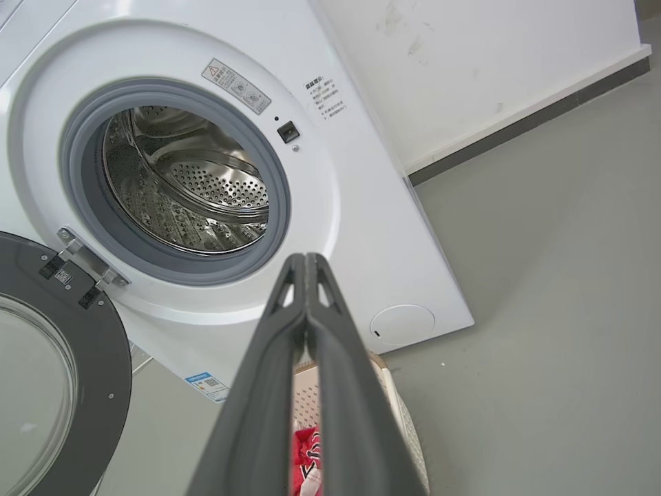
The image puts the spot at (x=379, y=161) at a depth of 44 cm.
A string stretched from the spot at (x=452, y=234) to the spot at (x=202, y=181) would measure 66 cm.
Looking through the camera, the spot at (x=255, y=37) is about 35 cm away.
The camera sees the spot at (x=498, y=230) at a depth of 82 cm.
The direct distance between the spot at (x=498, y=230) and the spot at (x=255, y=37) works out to 68 cm.
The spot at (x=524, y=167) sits 92 cm from the camera.
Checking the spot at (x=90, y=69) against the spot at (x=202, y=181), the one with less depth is the spot at (x=90, y=69).
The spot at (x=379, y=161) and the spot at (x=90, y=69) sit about 37 cm from each other.
